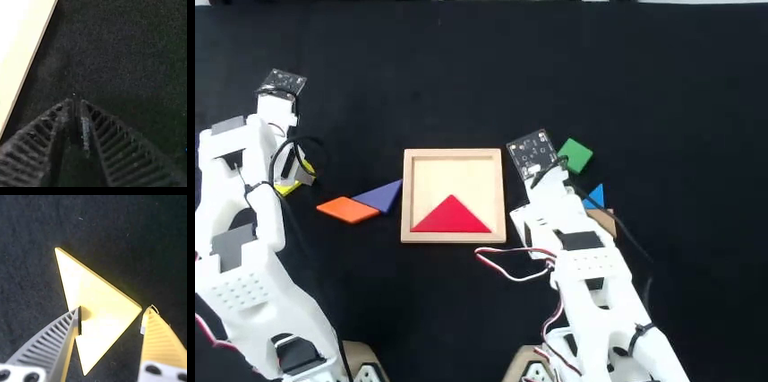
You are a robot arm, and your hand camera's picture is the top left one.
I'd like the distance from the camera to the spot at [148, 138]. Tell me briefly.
Its depth is about 15.4cm.
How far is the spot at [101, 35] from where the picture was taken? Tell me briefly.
It's about 15.4cm away.
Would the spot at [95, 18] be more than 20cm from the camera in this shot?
no
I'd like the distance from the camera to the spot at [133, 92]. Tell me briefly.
Depth: 15.5cm.
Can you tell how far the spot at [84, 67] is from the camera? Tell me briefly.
About 15.2cm.
